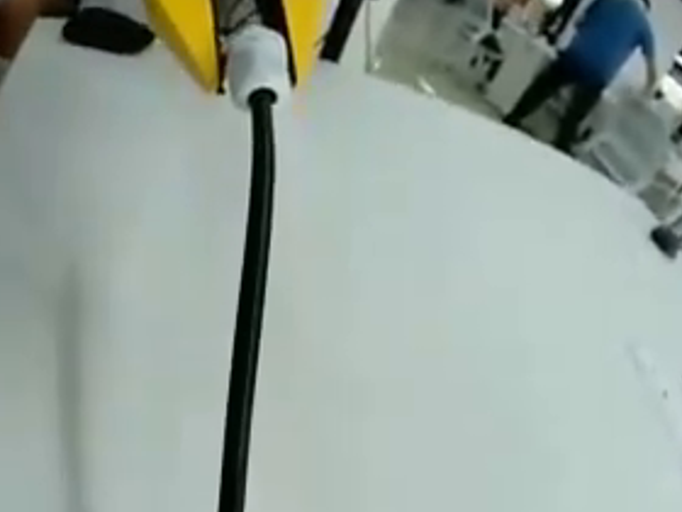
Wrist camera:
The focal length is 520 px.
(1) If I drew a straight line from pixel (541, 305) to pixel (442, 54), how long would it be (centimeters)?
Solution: 468.8
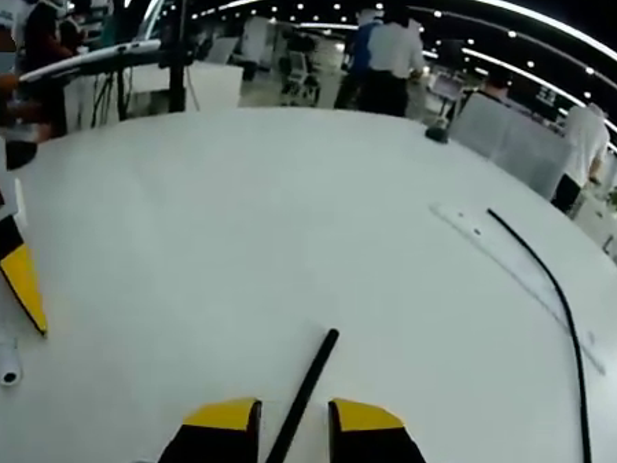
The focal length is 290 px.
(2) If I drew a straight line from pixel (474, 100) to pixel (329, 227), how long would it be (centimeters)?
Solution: 103.6
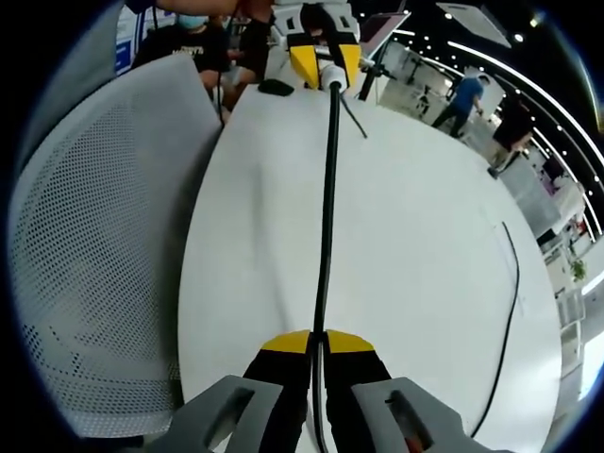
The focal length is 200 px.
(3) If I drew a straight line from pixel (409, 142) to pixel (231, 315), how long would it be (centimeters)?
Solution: 52.7
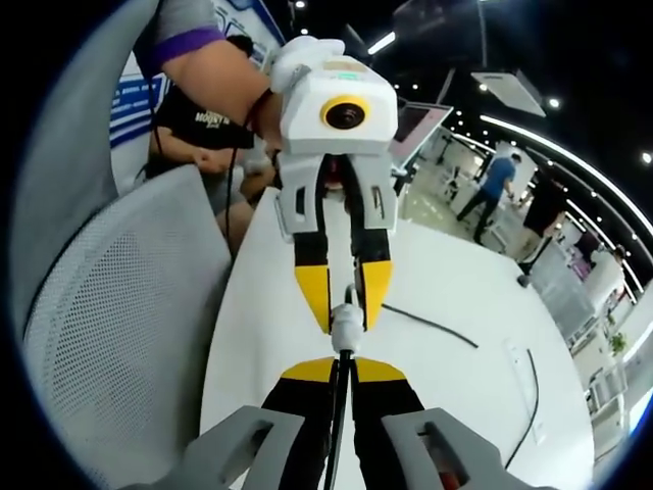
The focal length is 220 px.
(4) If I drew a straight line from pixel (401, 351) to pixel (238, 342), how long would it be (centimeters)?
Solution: 23.1
